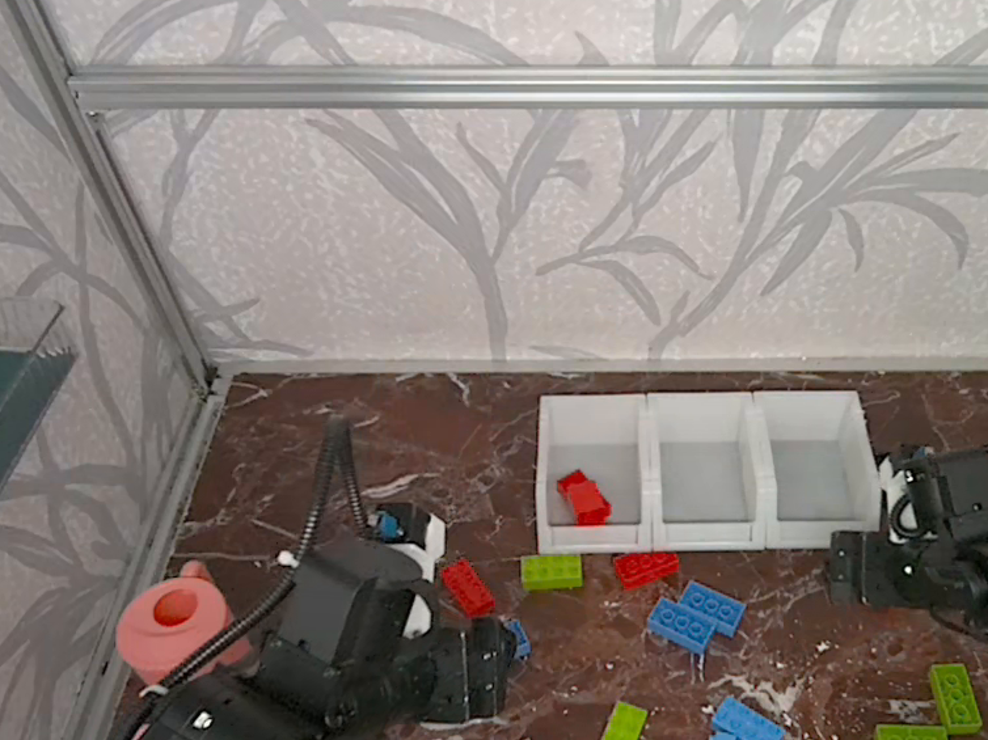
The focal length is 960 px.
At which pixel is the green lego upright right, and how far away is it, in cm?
(961, 715), 91.6 cm
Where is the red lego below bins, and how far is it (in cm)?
(640, 571), 102.1 cm
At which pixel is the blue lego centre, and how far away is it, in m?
(756, 731), 0.913 m
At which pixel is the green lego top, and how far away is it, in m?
(541, 575), 1.017 m
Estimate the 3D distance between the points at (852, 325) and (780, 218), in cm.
19.9
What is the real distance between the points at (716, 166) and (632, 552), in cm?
43.1
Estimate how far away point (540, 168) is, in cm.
105.3
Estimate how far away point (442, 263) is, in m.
1.151
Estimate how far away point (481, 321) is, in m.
1.221
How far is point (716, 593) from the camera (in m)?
0.987
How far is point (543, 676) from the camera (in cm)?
96.5
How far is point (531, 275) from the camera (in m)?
1.169
